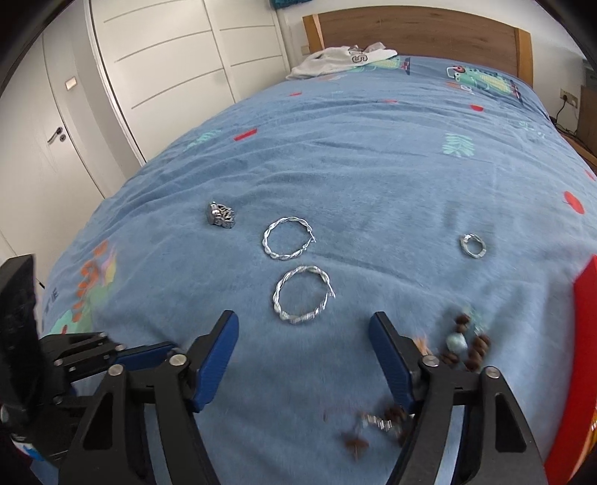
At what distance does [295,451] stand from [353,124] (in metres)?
0.388

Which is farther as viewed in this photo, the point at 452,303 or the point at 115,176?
the point at 115,176

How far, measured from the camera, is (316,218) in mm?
185

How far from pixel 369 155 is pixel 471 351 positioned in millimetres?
222

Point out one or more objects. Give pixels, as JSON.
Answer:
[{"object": "brown bead bracelet", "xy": [465, 346]}]

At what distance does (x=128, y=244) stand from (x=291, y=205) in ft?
0.757

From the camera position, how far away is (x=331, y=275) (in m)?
0.148

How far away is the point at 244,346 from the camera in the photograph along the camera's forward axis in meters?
0.130

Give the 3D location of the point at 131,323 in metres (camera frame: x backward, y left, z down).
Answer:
(-0.162, 0.160, 0.064)

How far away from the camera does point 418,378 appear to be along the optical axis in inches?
2.58

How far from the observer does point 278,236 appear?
183 millimetres

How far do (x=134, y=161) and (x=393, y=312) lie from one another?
1.297 m

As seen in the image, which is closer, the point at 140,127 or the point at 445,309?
the point at 445,309

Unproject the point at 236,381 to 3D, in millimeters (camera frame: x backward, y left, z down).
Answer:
(-116, 39, 74)

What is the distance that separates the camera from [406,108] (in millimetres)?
350

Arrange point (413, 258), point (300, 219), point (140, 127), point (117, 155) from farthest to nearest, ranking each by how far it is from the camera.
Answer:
point (117, 155) → point (140, 127) → point (300, 219) → point (413, 258)

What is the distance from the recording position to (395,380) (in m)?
0.074

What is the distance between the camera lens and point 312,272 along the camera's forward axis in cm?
15.4
